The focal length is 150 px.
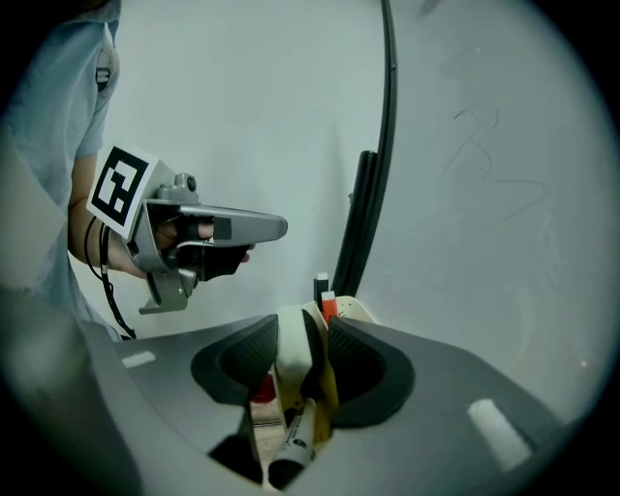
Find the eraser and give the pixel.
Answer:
[293,354]

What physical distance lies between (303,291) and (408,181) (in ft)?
1.97

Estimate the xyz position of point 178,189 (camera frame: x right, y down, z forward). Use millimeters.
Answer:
(-136, -59, 117)

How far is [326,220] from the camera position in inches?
22.48

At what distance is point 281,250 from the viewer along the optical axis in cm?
54.6

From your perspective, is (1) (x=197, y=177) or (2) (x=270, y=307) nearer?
(1) (x=197, y=177)

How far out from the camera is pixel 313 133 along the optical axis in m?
0.45

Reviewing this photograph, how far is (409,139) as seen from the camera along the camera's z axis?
0.331 ft

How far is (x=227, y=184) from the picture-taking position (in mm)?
418

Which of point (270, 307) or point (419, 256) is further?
point (270, 307)

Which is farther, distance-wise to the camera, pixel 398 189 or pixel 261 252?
pixel 261 252

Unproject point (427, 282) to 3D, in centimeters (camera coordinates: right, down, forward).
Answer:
(9.1, 2.8, 9.3)

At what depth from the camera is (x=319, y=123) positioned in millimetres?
441

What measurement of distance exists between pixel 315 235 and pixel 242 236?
0.45 m

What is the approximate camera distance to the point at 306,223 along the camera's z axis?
1.796 ft

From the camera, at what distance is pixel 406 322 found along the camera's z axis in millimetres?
107

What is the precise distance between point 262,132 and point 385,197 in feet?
1.57

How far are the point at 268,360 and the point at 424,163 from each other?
7.59 inches
